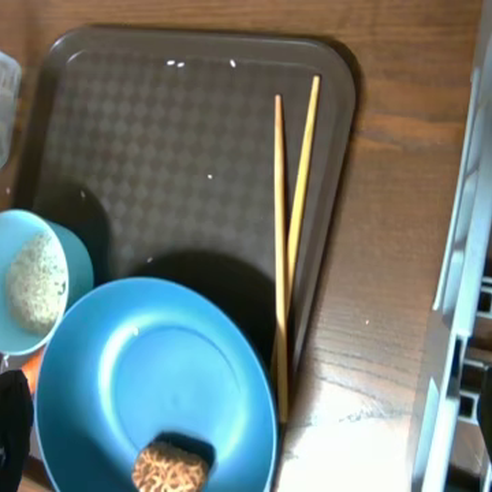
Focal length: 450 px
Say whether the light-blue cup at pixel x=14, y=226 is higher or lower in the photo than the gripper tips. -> higher
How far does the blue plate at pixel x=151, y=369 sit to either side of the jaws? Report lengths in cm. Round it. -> 9 to the left
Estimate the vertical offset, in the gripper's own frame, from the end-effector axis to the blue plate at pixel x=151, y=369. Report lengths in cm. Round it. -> 18 down
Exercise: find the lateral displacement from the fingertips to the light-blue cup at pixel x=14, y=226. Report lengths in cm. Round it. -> 22 to the left
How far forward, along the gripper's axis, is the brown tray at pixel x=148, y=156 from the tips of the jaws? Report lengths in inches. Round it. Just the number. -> 12
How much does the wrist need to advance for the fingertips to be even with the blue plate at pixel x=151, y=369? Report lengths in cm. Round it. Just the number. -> 22
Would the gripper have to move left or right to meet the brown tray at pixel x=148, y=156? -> left
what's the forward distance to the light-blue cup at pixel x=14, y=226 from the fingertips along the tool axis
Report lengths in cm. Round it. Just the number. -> 29
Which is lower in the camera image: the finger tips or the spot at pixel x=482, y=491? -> the spot at pixel x=482, y=491
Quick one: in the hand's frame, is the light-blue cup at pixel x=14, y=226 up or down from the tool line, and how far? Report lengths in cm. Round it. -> 8 down
